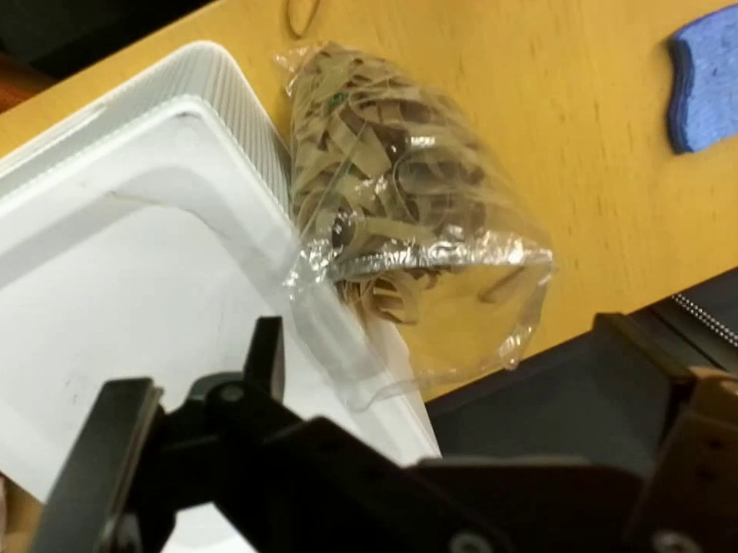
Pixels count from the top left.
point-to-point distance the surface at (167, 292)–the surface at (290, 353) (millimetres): 91
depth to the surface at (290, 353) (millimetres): 381
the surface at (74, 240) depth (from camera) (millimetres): 315
